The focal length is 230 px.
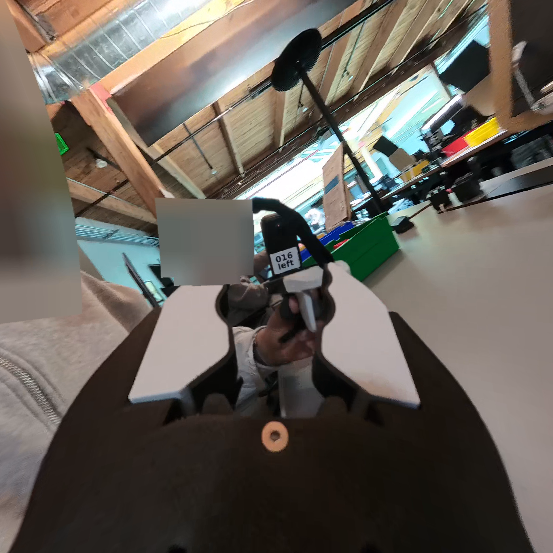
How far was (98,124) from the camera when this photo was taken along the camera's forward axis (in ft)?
6.24

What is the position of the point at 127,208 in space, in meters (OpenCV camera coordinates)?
(-2.905, -1.325, 4.513)

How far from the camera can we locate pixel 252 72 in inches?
83.02

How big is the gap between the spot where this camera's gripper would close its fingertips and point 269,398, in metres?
0.28

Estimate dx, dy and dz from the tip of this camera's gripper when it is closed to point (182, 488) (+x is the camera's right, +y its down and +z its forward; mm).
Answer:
(-17, 46, -103)

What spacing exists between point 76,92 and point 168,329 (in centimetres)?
250.2

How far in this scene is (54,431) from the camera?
0.564 feet

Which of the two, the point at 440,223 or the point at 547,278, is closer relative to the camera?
the point at 547,278

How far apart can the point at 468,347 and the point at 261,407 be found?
265mm

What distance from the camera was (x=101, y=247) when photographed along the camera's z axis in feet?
13.99

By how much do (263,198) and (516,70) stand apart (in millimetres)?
395

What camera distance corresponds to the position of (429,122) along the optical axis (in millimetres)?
1892

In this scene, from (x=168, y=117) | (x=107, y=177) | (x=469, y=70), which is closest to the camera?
(x=469, y=70)

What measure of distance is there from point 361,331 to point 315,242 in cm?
10.7

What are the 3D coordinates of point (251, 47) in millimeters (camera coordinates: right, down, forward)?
(-221, -2060, 2083)

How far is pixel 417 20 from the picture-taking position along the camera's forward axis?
492.1cm

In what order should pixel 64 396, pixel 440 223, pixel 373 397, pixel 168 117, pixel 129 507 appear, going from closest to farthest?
1. pixel 129 507
2. pixel 373 397
3. pixel 64 396
4. pixel 440 223
5. pixel 168 117

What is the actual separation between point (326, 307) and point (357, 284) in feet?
0.06

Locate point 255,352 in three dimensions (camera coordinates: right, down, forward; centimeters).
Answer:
(-3.0, 11.2, 33.9)

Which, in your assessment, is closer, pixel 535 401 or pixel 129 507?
pixel 129 507

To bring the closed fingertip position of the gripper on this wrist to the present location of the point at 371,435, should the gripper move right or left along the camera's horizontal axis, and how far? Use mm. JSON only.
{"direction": "right", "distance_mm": 21}

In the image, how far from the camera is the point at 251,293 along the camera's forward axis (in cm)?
114.3

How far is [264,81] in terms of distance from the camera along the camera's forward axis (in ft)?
10.98

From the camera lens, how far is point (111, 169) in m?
3.64

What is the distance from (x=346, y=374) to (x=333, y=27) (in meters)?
5.32

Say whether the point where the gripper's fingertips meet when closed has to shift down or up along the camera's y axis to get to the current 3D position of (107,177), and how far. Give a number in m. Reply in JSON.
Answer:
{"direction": "up", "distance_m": 1.600}
